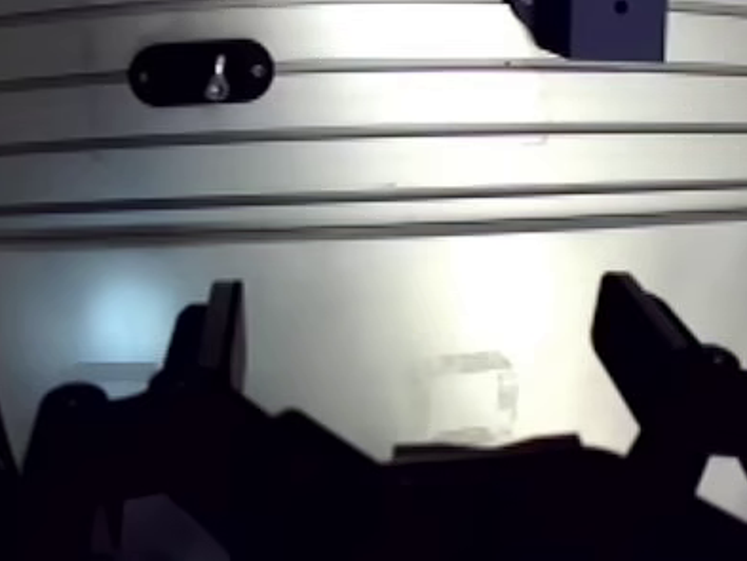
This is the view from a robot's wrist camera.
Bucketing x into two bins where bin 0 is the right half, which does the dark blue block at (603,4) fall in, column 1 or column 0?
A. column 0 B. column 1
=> A.
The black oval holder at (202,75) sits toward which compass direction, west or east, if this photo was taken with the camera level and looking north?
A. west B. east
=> A.
